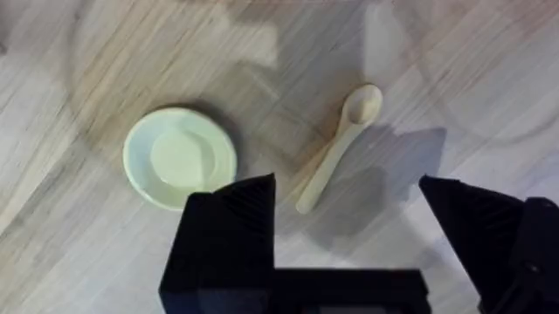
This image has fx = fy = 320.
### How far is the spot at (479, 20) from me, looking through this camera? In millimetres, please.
about 213 millimetres

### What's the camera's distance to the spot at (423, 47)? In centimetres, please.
about 21.8 centimetres

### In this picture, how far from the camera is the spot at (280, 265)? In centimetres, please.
about 28.3 centimetres

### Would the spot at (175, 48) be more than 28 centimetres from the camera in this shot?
no

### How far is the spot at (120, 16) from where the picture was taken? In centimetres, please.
about 20.1 centimetres

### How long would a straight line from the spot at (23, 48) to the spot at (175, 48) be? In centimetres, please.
about 9.7 centimetres

